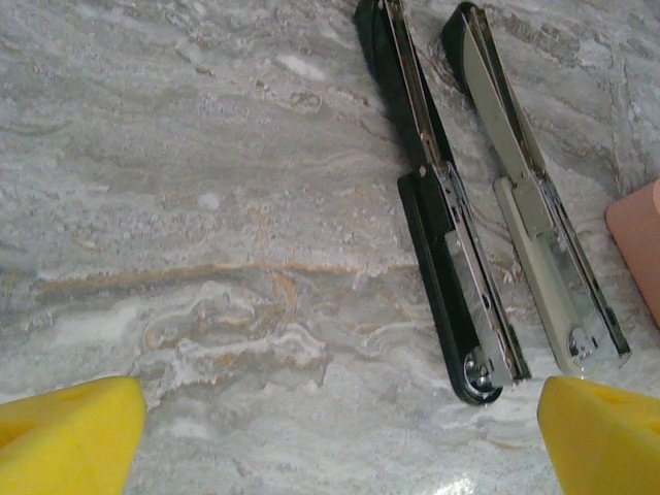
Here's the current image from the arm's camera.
please estimate depth for the orange-pink box located at [641, 242]
Measure in centimeters.
31.7 cm
How far does the point at [574, 165] lie from the point of view of this shot (centimeters)?
34.6 cm
what's the real distance the orange-pink box located at [641, 242] to the metal staple channel located at [562, 225]
Measure in centimeters.
9.6 cm
So how far away from us is the metal staple channel located at [562, 225] in this picture (centimeters)?
27.7 cm
So how far away from us is the point at [163, 173] in this picture (centimeters)?
21.6 cm
Could you estimate how far the point at [487, 338] is from the camera (centimeters)?
23.2 cm
